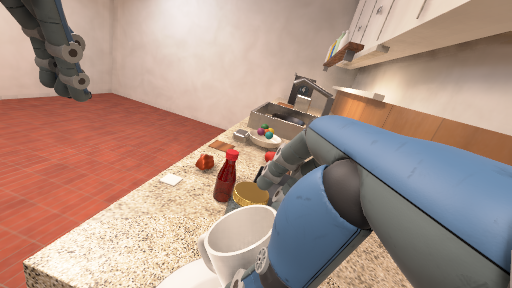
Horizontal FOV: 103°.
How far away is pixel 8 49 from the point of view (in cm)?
270.7

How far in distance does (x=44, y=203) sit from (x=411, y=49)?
106.16 inches

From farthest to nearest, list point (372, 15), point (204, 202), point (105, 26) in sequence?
point (105, 26) > point (372, 15) > point (204, 202)

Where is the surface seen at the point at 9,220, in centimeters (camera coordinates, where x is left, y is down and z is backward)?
(155.6, 48.3, -130.2)

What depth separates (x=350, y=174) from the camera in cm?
10.6

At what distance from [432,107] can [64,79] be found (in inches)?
63.82

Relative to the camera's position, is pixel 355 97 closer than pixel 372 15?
No

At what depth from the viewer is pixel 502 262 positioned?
2.09 inches

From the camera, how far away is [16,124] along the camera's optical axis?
232.8 cm

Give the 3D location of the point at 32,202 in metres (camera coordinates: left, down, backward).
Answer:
(1.585, 0.415, -1.463)

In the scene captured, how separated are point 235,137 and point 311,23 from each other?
3035mm

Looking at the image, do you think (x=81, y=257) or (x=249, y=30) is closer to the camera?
(x=81, y=257)

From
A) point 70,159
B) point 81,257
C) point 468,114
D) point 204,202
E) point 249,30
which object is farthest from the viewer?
point 249,30

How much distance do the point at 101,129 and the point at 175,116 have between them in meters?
1.420

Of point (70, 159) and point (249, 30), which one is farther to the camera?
point (249, 30)

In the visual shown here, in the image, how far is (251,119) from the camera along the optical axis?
4.398ft

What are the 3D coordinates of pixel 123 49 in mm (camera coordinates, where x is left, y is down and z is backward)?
(2604, -1857, -4054)

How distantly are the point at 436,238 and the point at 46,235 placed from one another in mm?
1893

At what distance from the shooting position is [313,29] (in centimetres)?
325.4

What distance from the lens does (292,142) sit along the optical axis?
224mm

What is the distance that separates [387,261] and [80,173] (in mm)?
2339

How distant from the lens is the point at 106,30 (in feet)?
12.688

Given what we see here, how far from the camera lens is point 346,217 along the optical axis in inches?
4.11
